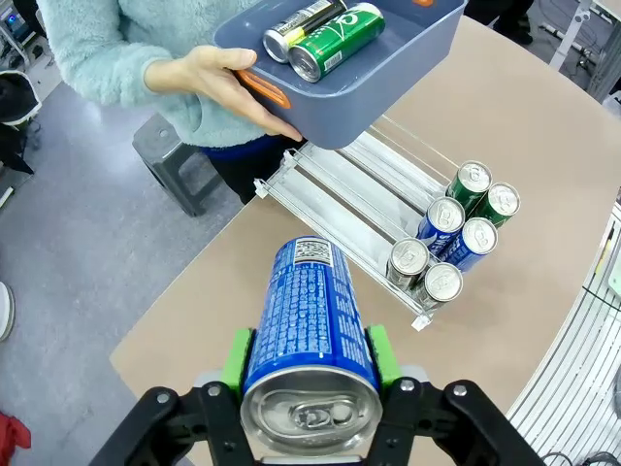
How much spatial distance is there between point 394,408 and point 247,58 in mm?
325

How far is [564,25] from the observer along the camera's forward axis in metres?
1.95

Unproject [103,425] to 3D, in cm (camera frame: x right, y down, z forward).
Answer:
(-103.5, 94.0, 131.8)

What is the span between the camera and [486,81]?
0.68 m

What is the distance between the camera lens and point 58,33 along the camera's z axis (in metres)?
0.34

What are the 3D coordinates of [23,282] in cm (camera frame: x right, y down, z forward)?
(-179.6, 29.1, 161.9)

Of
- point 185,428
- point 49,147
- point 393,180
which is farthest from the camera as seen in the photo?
point 49,147

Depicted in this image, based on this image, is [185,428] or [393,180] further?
[393,180]

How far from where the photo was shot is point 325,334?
0.12 meters

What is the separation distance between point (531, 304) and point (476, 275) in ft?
0.39

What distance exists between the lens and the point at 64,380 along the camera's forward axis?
1403 mm

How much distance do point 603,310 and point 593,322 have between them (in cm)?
4.7

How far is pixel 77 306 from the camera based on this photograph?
5.058 ft

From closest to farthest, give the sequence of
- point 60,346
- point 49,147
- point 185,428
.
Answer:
point 185,428, point 60,346, point 49,147

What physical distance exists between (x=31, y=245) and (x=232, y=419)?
94.29 inches

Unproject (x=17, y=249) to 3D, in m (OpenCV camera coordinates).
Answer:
(-1.941, 0.097, 1.704)

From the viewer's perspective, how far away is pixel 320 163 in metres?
0.65

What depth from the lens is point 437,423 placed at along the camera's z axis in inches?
3.71

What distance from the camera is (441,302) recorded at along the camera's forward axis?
436mm

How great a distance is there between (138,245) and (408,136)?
1.47 meters

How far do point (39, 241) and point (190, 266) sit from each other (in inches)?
72.59

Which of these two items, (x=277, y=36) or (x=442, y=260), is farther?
(x=442, y=260)
